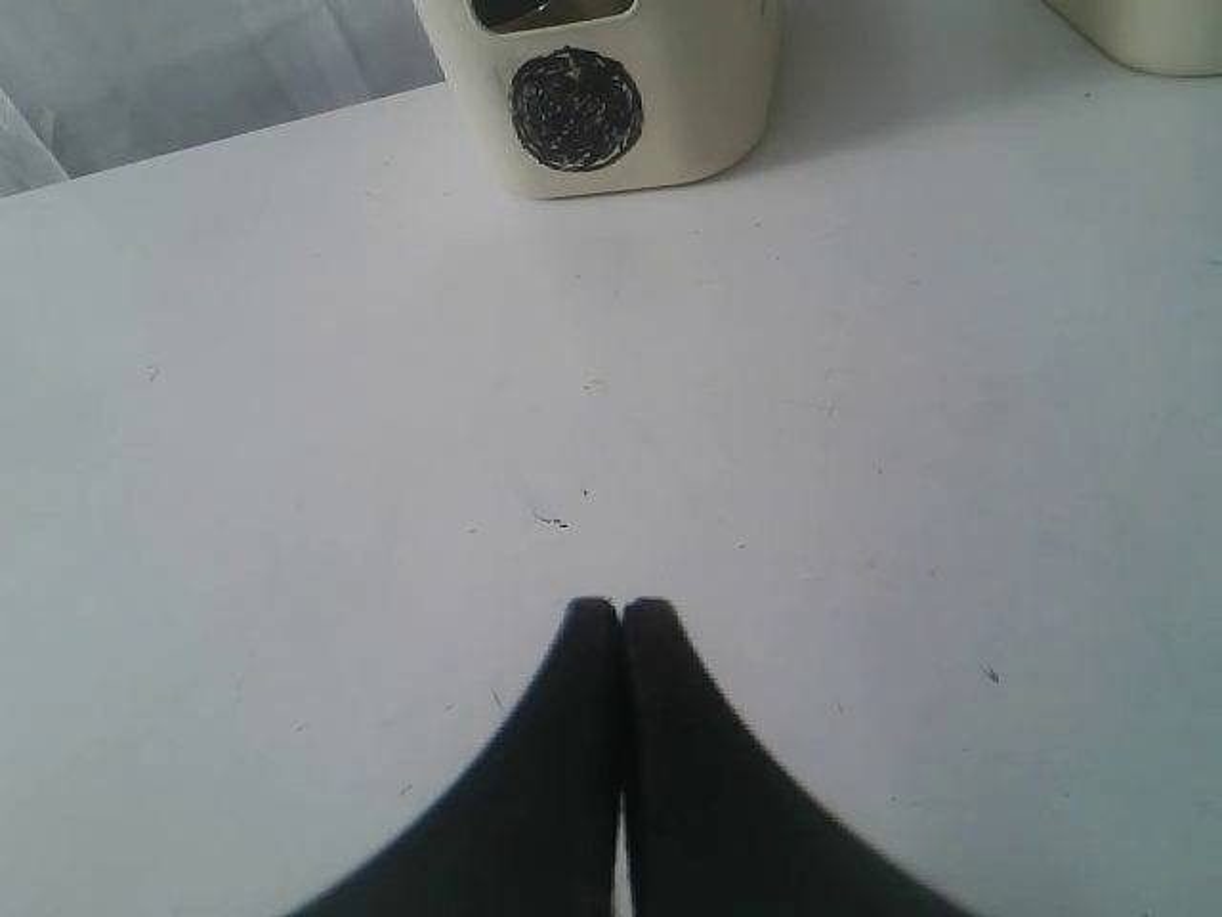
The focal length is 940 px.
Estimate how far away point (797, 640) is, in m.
0.268
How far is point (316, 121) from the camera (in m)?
0.681
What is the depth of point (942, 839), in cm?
22.0
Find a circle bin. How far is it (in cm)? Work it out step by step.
Position in the image: (592, 96)
Edges: (459, 99), (768, 99)
Size in pixels = 768 − 459 = 309 px
Real size ≈ 15.5 cm
Distance = focal length × real size ÷ size in pixels = 940 × 15.5 ÷ 309 = 47.2 cm
